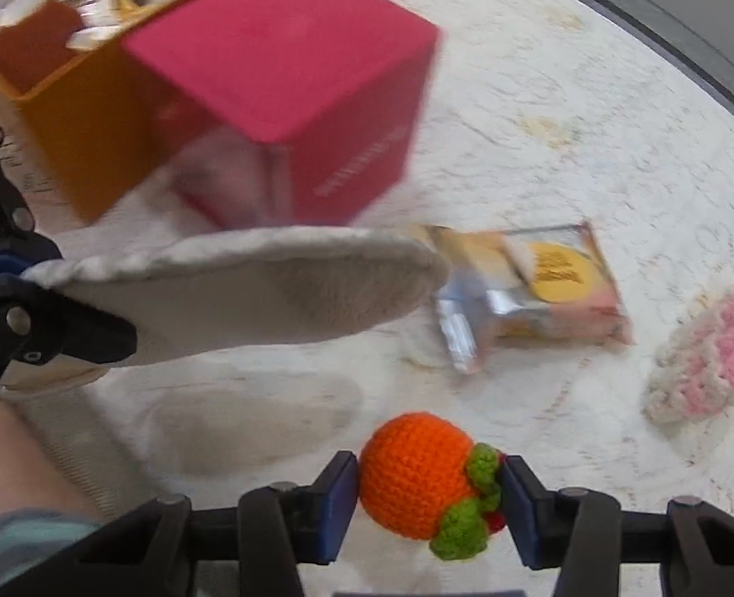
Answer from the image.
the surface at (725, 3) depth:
1085 millimeters
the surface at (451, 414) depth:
277 millimeters
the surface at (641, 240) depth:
340 millimeters
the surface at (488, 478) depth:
129 millimeters
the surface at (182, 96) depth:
218 millimeters
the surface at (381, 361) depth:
287 millimeters
